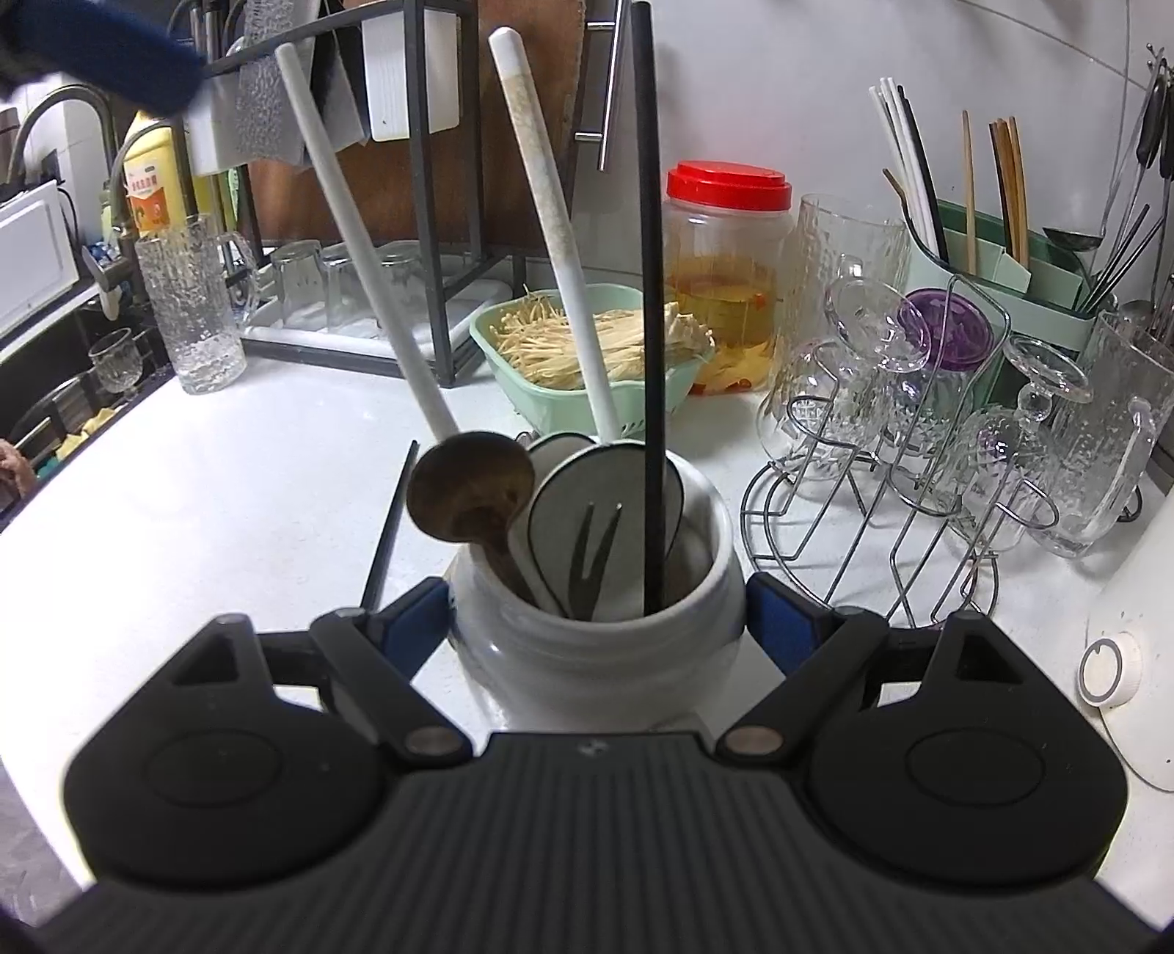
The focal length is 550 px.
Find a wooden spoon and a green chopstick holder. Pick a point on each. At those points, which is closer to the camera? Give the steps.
Wooden spoon: at (469, 487), depth ≈ 10.5 cm
Green chopstick holder: at (1006, 271), depth ≈ 28.8 cm
Depths: 10.5 < 28.8
Closer to the camera: wooden spoon
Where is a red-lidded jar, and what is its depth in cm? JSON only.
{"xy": [723, 279], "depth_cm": 36.5}
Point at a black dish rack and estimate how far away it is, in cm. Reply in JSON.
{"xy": [428, 221], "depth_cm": 33.1}
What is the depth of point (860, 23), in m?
0.282
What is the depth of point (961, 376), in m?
0.227
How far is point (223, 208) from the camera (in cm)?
47.5
